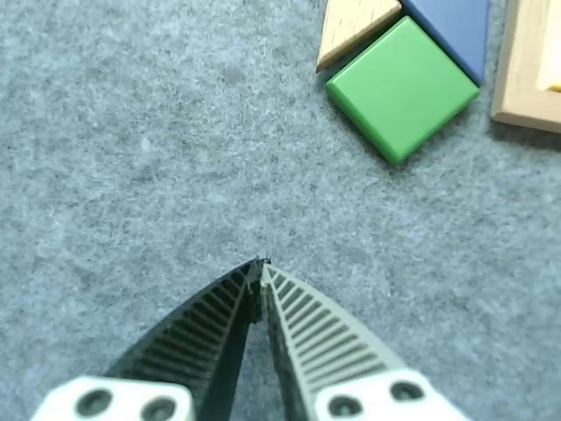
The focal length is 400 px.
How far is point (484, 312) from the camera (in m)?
0.128
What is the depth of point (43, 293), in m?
0.136
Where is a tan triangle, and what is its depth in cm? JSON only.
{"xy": [351, 19], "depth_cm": 13.0}
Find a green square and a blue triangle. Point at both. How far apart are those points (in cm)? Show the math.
Green square: at (401, 89), depth ≈ 12.7 cm
Blue triangle: at (454, 22), depth ≈ 12.8 cm
Offset across the image ≈ 2.8 cm
Depth offset = 12.8 − 12.7 = 0.1 cm
Distance = √(offset across the image² + depth offset²) = √(2.8² + 0.1²) = 2.8 cm
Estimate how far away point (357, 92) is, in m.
0.127
